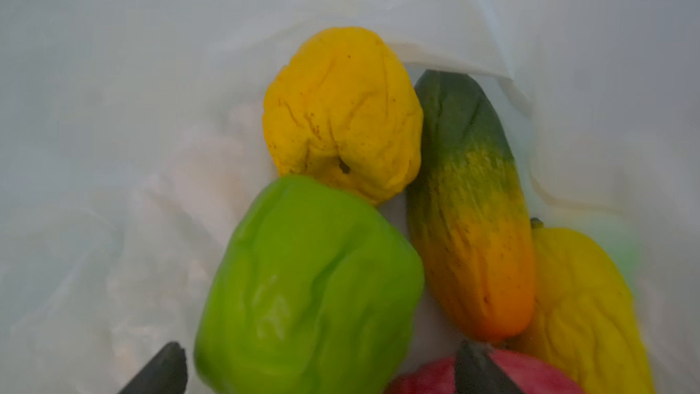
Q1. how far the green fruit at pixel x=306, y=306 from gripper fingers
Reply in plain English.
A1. The green fruit at pixel x=306, y=306 is located 1.7 centimeters from the end effector's fingertips.

